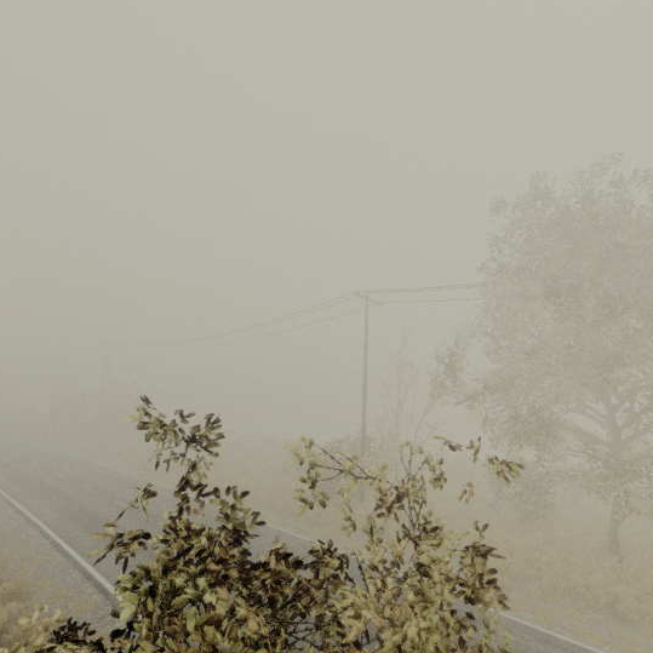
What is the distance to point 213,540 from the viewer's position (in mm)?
3833

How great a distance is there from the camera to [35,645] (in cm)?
311

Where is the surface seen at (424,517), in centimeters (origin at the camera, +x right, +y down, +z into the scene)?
(123, 245, 485)

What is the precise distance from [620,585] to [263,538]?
1218cm

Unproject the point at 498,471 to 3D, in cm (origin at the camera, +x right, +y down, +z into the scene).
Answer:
(207, 178, 470)

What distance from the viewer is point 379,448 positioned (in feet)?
80.8

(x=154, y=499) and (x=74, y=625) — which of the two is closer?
(x=74, y=625)

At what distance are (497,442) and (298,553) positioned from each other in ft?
39.4

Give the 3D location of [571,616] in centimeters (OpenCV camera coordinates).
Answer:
(701, 836, 1100)

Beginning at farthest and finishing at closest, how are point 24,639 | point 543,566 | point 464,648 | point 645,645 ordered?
point 543,566 → point 645,645 → point 24,639 → point 464,648

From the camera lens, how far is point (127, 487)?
905 inches

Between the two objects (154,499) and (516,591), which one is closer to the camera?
(516,591)

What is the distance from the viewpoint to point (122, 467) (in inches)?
1188

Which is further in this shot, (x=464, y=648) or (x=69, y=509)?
(x=69, y=509)

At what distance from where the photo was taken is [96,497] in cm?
2071

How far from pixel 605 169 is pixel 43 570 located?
24.7 meters

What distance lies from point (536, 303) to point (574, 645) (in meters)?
11.2

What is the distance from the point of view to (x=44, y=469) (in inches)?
1079

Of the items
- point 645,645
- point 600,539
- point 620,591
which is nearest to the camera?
point 645,645

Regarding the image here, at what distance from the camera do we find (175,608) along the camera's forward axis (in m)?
2.76
